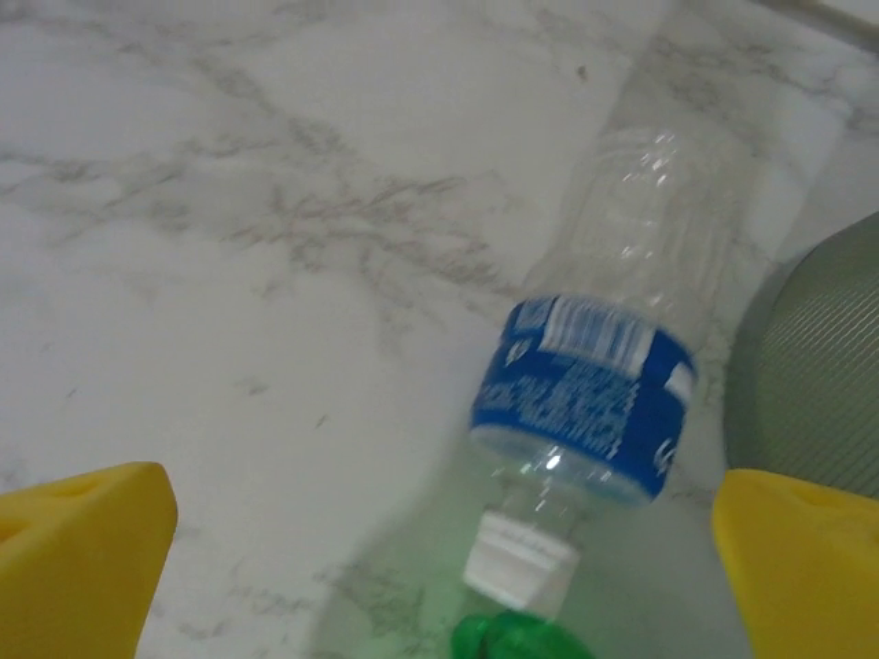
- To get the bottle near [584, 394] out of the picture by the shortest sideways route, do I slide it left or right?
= right
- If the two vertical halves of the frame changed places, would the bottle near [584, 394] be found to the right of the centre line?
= no
